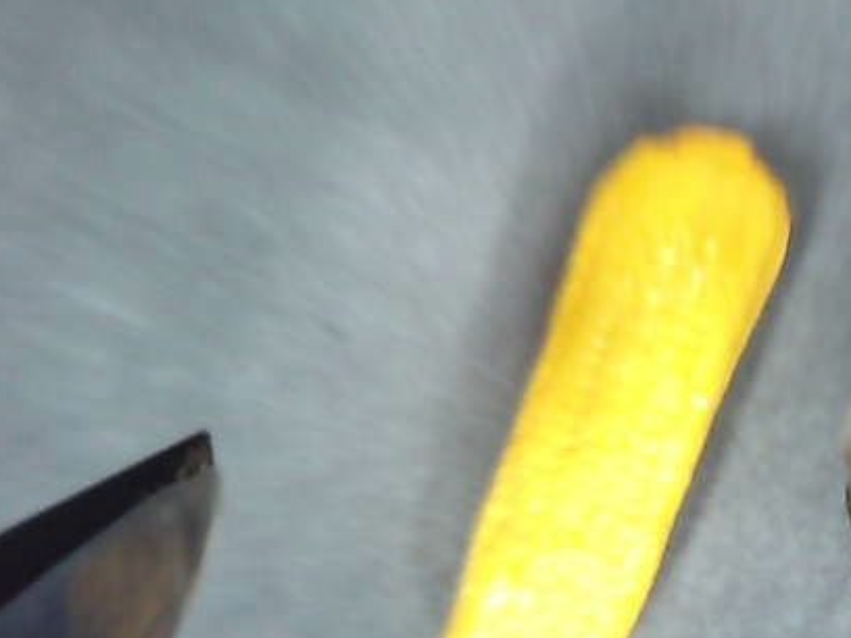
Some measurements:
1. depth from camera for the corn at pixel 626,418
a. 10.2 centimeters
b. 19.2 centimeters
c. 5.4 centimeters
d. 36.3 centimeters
b
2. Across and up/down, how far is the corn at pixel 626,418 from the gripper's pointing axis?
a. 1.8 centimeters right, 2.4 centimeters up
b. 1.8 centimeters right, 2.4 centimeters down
b
